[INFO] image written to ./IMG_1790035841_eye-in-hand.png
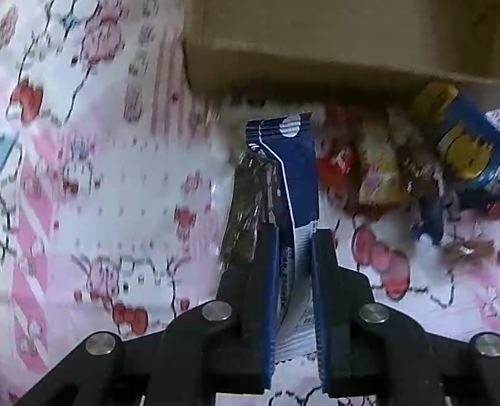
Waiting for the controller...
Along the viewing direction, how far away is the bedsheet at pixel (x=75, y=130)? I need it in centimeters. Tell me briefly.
Maybe 25.1 cm.
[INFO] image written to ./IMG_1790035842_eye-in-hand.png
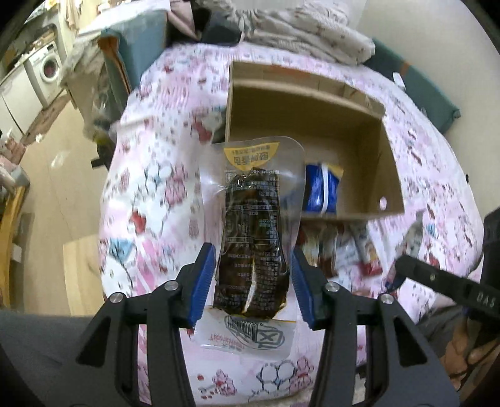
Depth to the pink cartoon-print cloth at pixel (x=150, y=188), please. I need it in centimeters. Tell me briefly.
29.1 cm, roughly.
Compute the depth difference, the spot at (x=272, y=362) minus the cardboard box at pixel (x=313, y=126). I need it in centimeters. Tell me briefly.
Approximately -13.5 cm.
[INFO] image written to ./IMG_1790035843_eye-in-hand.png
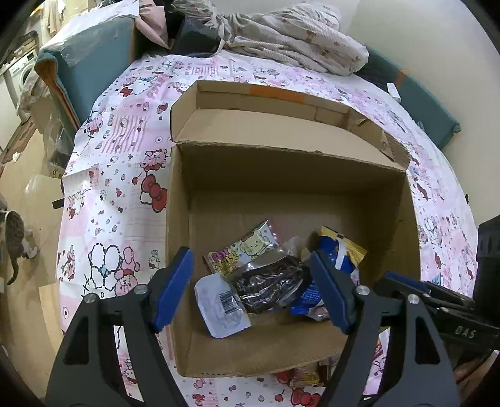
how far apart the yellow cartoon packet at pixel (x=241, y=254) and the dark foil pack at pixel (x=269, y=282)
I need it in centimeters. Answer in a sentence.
They're about 4.6 cm apart.
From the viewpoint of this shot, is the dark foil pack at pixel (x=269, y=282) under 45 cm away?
Yes
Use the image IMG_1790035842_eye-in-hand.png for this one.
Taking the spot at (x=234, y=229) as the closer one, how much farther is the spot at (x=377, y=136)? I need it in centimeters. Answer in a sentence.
My estimate is 18.0 cm.
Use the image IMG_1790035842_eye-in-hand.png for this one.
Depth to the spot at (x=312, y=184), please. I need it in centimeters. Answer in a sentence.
The camera is 29.5 cm from the spot at (x=312, y=184).
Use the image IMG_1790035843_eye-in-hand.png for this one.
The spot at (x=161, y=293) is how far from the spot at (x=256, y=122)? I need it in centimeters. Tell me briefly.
roughly 20.4 cm
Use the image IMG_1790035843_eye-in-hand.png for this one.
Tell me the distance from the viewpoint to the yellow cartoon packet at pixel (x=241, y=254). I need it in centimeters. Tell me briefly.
Maybe 21.3 cm.
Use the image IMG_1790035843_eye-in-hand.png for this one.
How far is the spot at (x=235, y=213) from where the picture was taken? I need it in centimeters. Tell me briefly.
Depth: 23.7 cm.
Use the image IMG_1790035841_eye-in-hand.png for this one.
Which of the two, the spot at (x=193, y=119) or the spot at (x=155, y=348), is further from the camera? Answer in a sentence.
The spot at (x=193, y=119) is deeper.
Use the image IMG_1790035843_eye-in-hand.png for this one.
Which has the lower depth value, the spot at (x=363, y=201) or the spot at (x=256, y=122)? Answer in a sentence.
The spot at (x=256, y=122) is the nearer one.
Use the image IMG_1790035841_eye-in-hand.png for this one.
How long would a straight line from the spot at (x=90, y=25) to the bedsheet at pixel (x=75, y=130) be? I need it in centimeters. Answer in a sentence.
The distance is about 10.1 cm.
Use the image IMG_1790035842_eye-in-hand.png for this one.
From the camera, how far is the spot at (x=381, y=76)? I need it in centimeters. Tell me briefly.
83.0 cm.
